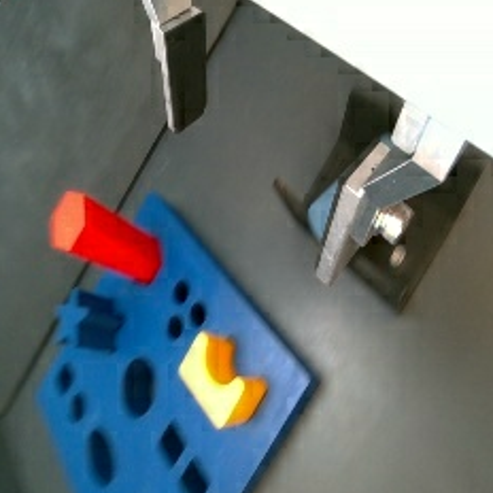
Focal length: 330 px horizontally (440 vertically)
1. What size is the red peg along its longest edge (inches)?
4 inches.
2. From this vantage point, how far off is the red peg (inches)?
10 inches.
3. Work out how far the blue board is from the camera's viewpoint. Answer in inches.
13 inches.
